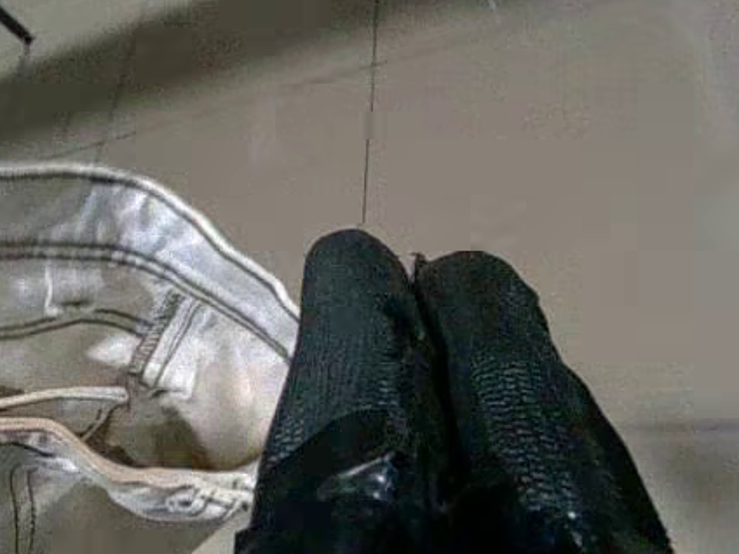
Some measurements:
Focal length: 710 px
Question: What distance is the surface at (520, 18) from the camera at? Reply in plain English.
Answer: Along the camera's viewing axis, the surface at (520, 18) is 0.940 m out.

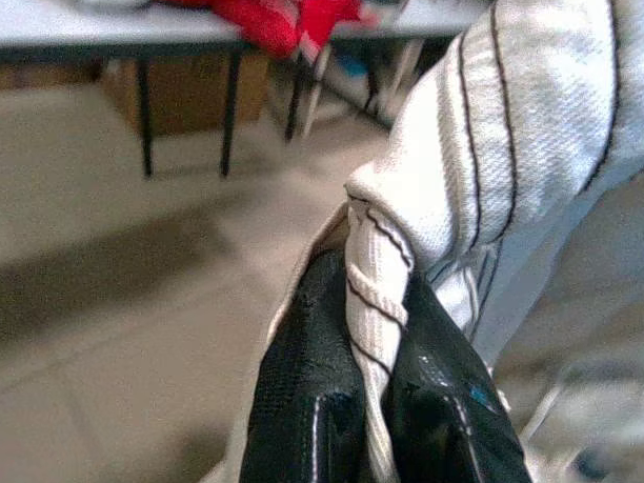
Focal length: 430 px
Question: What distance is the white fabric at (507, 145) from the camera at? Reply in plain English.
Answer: Along the camera's viewing axis, the white fabric at (507, 145) is 0.072 m out.

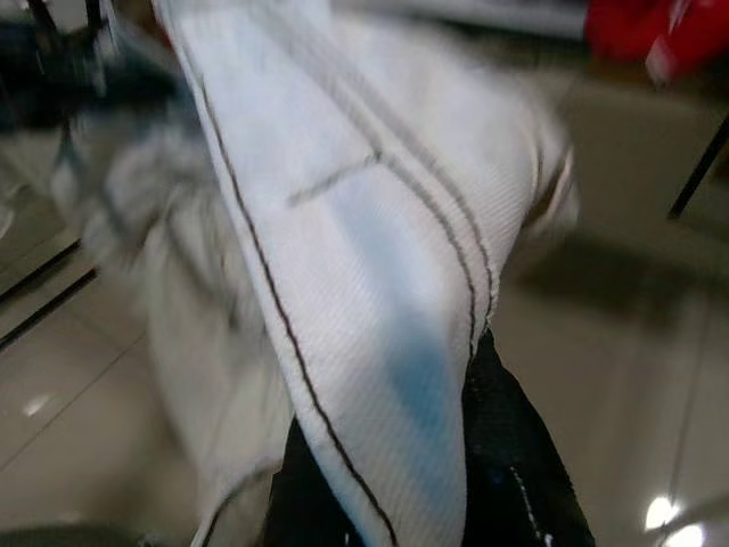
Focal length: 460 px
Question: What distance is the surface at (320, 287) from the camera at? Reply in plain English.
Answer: Along the camera's viewing axis, the surface at (320, 287) is 0.066 m out.

